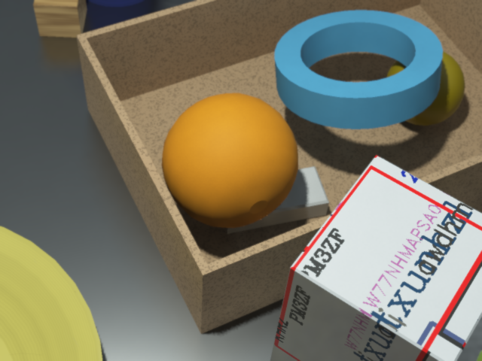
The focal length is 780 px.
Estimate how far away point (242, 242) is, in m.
0.520
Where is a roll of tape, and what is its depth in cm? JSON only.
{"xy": [358, 97], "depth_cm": 48.1}
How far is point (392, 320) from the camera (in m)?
0.278
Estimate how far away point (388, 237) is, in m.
0.298
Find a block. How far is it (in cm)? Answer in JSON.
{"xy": [60, 17], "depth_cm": 60.9}
